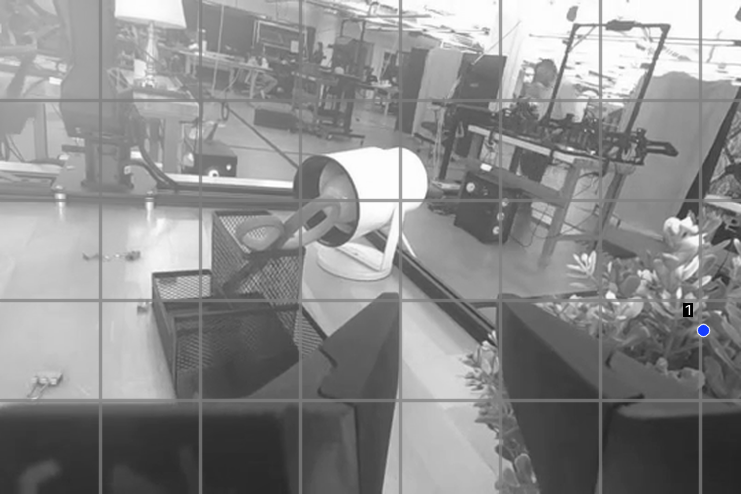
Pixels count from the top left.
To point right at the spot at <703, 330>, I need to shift 95 millimetres right and 25 millimetres down.
